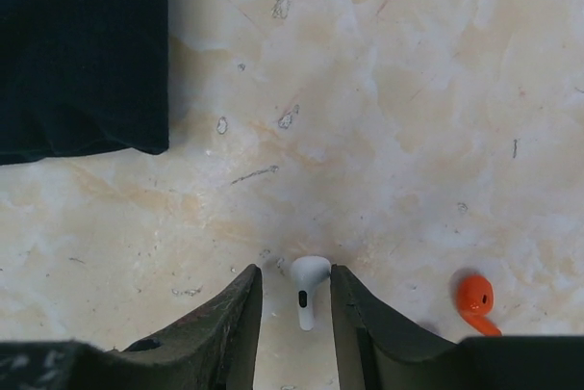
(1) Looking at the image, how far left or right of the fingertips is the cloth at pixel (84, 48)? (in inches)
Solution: left: 2.4 inches
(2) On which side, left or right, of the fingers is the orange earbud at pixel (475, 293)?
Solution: right
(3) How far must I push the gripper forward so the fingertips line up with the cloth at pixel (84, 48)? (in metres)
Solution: 0.025 metres
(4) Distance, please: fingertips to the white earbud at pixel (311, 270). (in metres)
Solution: 0.007 metres
